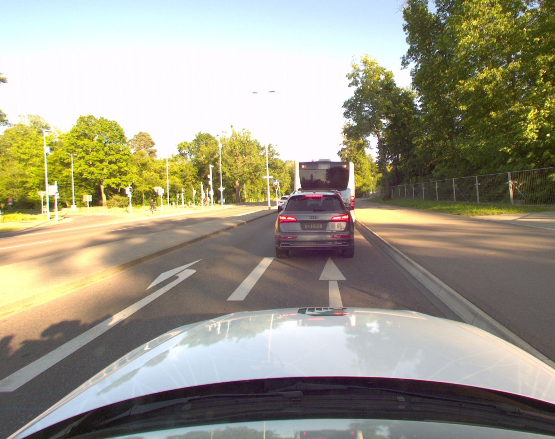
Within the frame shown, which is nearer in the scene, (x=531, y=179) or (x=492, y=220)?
(x=492, y=220)

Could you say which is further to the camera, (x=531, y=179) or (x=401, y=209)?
(x=401, y=209)

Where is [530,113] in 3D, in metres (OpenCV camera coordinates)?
(13.44, -5.49, 13.88)

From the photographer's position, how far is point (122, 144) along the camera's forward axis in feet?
250

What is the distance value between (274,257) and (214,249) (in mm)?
2503

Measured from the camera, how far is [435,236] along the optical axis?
8.18m

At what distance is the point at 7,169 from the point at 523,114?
90.8 m

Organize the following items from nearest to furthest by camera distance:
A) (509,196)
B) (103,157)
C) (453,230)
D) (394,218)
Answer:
1. (453,230)
2. (394,218)
3. (509,196)
4. (103,157)

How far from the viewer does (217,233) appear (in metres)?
12.8

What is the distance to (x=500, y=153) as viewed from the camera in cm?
1651

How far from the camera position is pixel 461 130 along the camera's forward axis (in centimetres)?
2452

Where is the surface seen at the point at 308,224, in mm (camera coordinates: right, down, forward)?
(733, 108, 6704)

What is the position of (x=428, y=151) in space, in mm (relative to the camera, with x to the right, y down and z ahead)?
(17245, -7511, 31609)

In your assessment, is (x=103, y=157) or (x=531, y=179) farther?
(x=103, y=157)

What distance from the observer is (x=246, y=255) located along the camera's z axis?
7916mm

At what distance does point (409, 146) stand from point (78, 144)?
6765cm

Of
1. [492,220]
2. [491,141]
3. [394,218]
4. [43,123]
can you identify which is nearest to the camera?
[492,220]

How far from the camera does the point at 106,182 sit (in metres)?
71.6

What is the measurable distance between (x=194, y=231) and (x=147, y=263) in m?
5.18

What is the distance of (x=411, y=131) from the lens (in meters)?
33.1

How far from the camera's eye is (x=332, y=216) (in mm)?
6606

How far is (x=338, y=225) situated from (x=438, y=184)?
955 inches

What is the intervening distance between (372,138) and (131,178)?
59.0m
